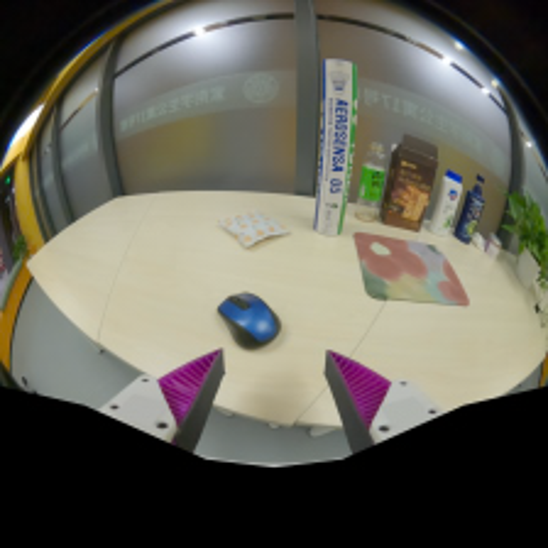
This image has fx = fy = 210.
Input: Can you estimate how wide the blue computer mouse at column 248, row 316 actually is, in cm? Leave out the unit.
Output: 5.4
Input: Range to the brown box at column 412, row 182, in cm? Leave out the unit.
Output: 41.0
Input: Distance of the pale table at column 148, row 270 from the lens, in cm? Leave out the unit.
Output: 36.6
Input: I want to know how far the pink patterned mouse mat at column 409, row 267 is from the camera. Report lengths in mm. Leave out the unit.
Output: 368
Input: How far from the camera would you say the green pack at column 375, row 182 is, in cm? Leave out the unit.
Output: 44.0
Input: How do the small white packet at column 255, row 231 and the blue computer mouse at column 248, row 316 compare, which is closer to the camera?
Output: blue computer mouse
